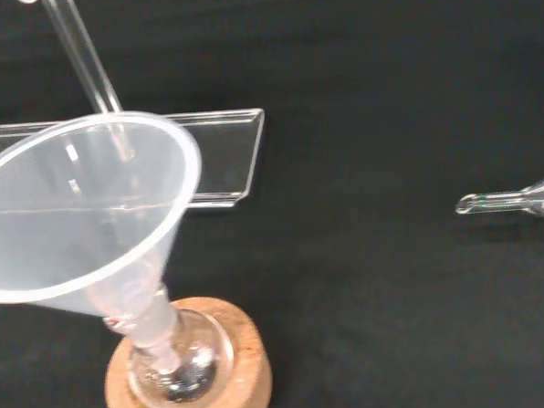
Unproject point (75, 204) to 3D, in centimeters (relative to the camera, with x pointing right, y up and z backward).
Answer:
(-8.1, 0.0, -23.0)

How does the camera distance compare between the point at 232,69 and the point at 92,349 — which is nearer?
the point at 92,349

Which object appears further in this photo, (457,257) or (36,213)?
(457,257)

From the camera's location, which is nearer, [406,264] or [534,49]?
[406,264]

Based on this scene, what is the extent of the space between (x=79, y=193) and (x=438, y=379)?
0.635ft

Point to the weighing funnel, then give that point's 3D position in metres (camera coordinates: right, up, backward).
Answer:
[523, 202], at (0.150, 0.001, -0.335)

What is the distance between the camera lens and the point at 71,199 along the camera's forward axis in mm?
229

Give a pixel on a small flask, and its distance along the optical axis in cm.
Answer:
[174, 366], 25.5 cm

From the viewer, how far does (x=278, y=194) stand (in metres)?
0.385

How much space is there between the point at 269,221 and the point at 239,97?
0.145m

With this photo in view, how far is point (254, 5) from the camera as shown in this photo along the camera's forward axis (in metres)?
0.571

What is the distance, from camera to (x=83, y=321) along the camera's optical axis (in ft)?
1.122

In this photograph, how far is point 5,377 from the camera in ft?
1.066

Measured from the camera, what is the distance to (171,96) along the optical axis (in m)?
0.489

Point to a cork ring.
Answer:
(238, 390)

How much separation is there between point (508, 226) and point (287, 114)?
7.42 inches

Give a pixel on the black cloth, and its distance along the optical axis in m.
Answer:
(371, 99), 0.437 m

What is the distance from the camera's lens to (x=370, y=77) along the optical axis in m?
0.457

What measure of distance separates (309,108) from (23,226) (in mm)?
277

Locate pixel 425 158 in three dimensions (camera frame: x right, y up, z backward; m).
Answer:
(0.106, 0.031, -0.384)

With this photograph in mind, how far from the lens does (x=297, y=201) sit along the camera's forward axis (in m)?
0.378
